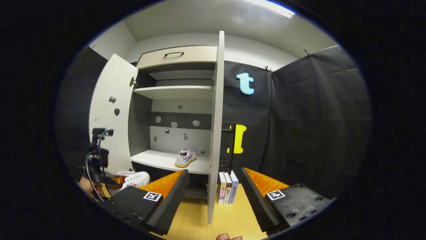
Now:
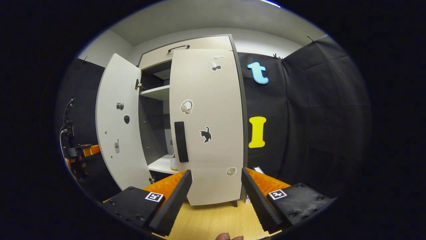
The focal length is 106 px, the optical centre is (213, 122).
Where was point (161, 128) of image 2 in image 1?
[147, 125]
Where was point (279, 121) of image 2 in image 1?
[259, 131]
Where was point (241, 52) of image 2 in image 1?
[233, 62]
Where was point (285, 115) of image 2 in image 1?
[266, 126]
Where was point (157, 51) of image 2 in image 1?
[155, 53]
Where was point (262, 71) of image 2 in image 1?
[249, 82]
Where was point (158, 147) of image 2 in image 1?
[142, 141]
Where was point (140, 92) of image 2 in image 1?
[134, 89]
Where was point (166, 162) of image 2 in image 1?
[149, 156]
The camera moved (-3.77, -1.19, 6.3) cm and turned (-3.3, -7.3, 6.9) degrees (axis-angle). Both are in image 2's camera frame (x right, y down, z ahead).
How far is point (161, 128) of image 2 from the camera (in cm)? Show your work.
Match in image 1: (147, 125)
Lens distortion: too large to triangulate
Depth ≈ 67.7 cm
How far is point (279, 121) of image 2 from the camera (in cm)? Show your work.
Match in image 1: (259, 131)
Lens distortion: too large to triangulate
Depth ≈ 90.3 cm
